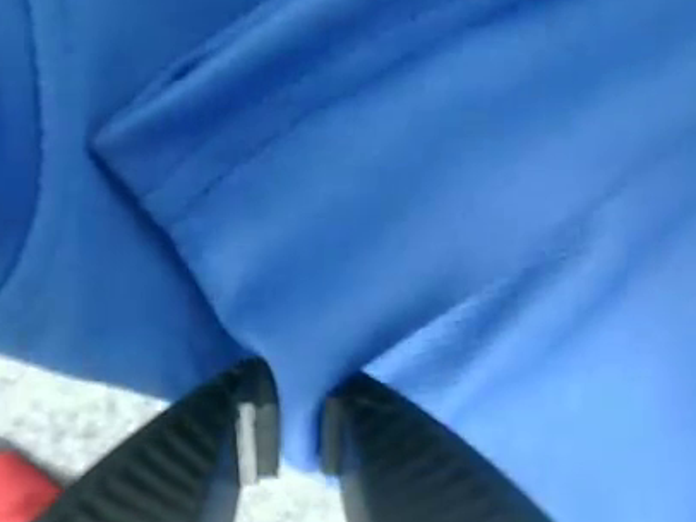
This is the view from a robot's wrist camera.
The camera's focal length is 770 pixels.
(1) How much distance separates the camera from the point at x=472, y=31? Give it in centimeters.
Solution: approx. 11.0 cm
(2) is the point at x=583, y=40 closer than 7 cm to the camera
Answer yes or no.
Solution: no
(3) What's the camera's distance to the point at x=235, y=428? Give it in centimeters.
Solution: approx. 11.6 cm
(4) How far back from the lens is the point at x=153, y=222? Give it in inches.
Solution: approx. 4.6 in
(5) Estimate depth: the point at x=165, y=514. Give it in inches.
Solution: approx. 3.7 in
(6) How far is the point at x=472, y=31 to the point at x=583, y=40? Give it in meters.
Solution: approx. 0.016 m
